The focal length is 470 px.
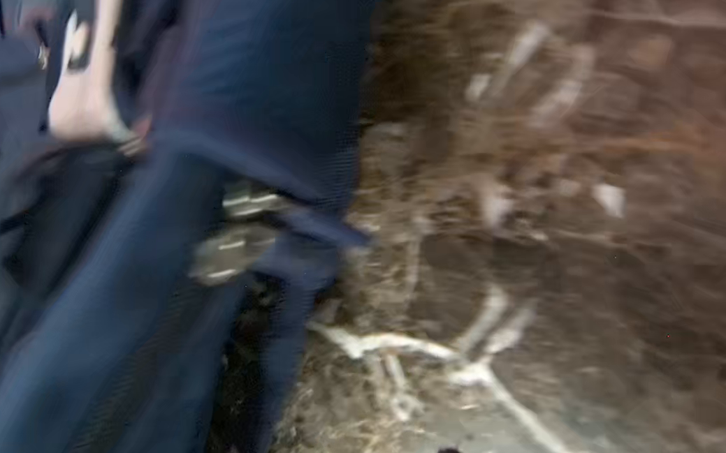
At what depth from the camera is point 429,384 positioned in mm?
157

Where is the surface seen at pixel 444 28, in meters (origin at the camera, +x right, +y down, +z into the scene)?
(0.027, -0.063, 0.158)

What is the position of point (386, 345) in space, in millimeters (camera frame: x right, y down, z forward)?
(7, 38, 166)

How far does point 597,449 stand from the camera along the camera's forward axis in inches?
5.11

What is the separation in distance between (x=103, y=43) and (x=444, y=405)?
191 millimetres

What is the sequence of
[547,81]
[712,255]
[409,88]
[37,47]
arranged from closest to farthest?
[712,255] < [547,81] < [409,88] < [37,47]

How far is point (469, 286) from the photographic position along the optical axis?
0.15 metres

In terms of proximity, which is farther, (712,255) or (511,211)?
(511,211)

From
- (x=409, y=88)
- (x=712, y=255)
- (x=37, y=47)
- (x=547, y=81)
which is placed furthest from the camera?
(x=37, y=47)

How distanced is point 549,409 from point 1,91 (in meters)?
0.33

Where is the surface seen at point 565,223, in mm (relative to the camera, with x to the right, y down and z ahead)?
(56, -1, 136)

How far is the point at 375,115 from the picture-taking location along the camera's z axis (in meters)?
0.17

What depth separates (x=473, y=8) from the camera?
153mm

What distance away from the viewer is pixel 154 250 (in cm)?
8.8

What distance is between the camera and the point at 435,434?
6.12 inches

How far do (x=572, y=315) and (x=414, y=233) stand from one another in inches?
2.06

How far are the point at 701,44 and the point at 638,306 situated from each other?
6.2 centimetres

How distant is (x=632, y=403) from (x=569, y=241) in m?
0.04

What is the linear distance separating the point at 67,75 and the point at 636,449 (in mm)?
265

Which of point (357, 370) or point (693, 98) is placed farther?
point (357, 370)

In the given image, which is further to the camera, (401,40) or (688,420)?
(401,40)

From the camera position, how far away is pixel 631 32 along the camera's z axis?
0.419 feet

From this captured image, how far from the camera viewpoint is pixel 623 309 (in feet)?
0.42
